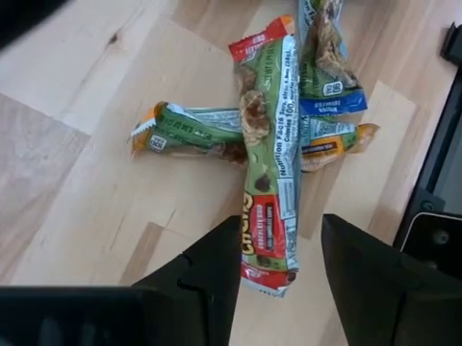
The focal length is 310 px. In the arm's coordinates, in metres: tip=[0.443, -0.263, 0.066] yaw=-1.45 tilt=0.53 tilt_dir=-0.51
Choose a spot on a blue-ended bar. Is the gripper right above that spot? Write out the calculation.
Blue-ended bar: at (332, 82)
Going straight down, the gripper lands at: (253, 223)
Offset right in the image ≈ 0.046 m
Offset up in the image ≈ 0.074 m
Image right, in the arm's axes = (cos(yaw), sin(yaw)) = (cos(-1.45), sin(-1.45)) = (0.121, -0.993)
Image up, in the arm's axes = (-sin(yaw), cos(yaw)) = (0.993, 0.121)
Move = offset right × image right + offset up × image up = 0.046 × (0.121, -0.993) + 0.074 × (0.993, 0.121) = (0.079, -0.037) m
Goal = tip + move = (0.443, -0.263) + (0.079, -0.037) = (0.522, -0.300) m
Length of the move = √(0.079² + (-0.037)²) = 0.087 m
Lined up (within 0.02 m)? 0.087 ≥ 0.02, so no
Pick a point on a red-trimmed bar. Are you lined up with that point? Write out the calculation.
Red-trimmed bar: at (269, 164)
Going straight down, the gripper lands at: (253, 223)
Offset right in the image ≈ 0.004 m
Offset up in the image ≈ 0.027 m
Image right, in the arm's axes = (cos(yaw), sin(yaw)) = (cos(-1.45), sin(-1.45)) = (0.121, -0.993)
Image up, in the arm's axes = (-sin(yaw), cos(yaw)) = (0.993, 0.121)
Move = offset right × image right + offset up × image up = 0.004 × (0.121, -0.993) + 0.027 × (0.993, 0.121) = (0.027, -0.001) m
Goal = tip + move = (0.443, -0.263) + (0.027, -0.001) = (0.470, -0.264) m
Length of the move = √(0.027² + (-0.001)²) = 0.027 m
Lined up (within 0.02 m)? 0.027 ≥ 0.02, so no
